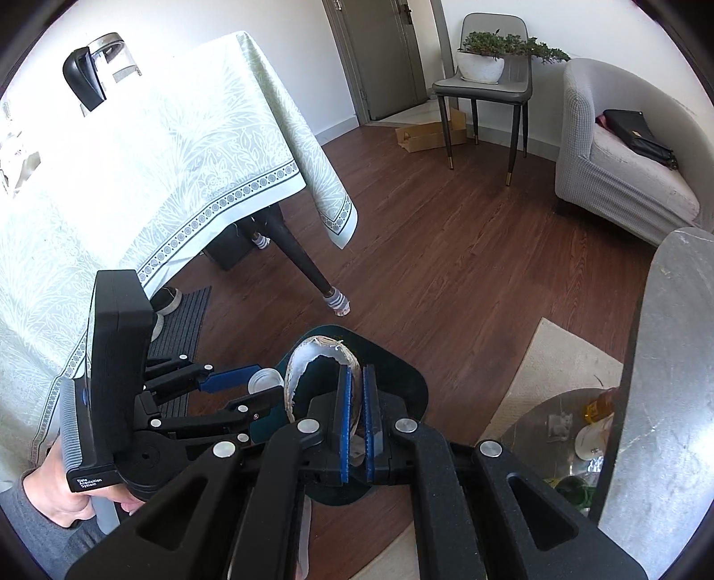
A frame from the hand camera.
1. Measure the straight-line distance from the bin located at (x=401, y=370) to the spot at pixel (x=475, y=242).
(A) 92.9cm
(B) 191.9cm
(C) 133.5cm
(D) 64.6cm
D
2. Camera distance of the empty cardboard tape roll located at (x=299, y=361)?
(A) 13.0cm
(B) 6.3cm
A
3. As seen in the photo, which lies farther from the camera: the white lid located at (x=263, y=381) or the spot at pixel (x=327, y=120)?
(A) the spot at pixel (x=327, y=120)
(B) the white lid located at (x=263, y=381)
A
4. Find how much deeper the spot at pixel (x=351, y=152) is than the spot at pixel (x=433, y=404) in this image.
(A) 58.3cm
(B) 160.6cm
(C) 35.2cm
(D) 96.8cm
D
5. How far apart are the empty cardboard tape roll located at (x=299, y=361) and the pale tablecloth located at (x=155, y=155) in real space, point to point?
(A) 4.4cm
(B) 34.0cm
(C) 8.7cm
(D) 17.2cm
B
